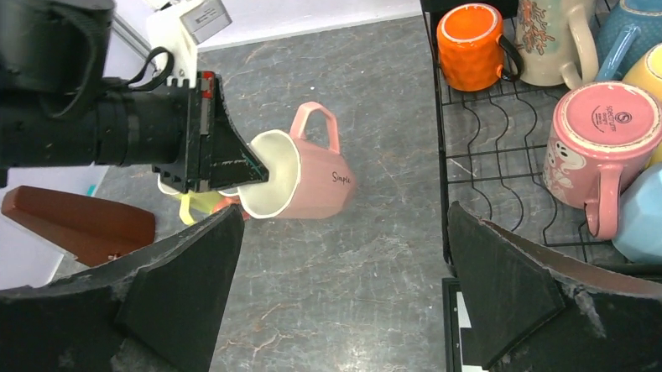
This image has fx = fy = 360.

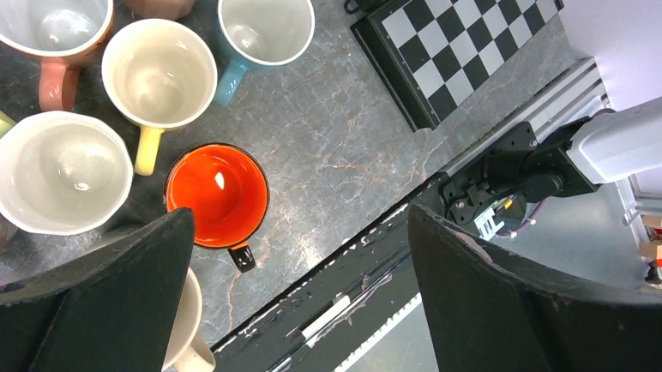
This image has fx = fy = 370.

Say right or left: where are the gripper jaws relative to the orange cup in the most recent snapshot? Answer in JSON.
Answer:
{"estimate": "right"}
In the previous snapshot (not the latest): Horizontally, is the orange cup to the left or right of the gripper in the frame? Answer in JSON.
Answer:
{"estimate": "right"}
